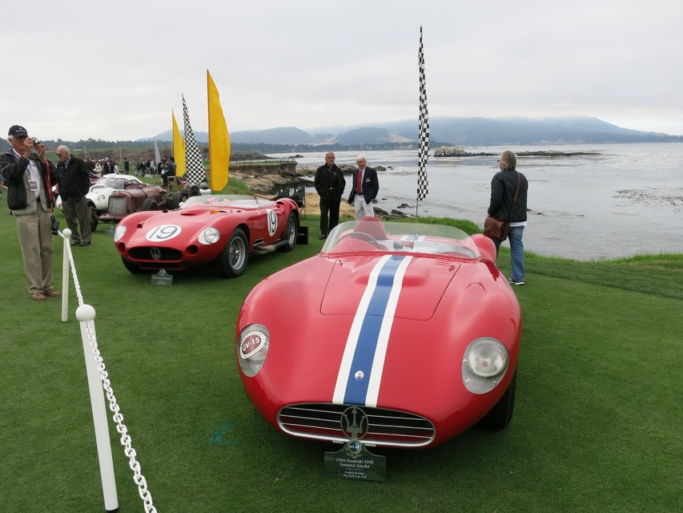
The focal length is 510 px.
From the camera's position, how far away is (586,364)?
421 cm

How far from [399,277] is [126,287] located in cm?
460

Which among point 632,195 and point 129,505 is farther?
point 632,195

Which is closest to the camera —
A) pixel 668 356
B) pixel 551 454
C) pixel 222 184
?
pixel 551 454

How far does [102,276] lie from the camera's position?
286 inches

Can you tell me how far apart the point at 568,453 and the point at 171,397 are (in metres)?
2.57

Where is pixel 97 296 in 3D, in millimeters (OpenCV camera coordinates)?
(-3000, 487, 6209)

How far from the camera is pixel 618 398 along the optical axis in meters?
3.59

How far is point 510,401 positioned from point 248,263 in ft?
19.3

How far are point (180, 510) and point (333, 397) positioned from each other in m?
0.89

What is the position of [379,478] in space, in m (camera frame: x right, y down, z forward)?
(0.19, 1.14, 2.60)

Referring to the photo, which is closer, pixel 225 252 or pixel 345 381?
pixel 345 381

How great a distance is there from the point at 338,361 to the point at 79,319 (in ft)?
4.10

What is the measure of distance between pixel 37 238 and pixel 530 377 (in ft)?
17.6

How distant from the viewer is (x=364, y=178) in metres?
9.64

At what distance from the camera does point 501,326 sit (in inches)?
114

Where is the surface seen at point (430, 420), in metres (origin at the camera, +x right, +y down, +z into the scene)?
(0.43, 0.79, 2.46)

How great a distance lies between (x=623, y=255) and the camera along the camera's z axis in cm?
1537

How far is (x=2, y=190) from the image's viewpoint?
28.8 meters

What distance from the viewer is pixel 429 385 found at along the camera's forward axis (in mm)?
2571

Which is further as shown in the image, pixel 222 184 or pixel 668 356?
pixel 222 184

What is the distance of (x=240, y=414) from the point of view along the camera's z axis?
332 centimetres

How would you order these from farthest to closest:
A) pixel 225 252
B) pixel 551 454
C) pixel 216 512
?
pixel 225 252 → pixel 551 454 → pixel 216 512
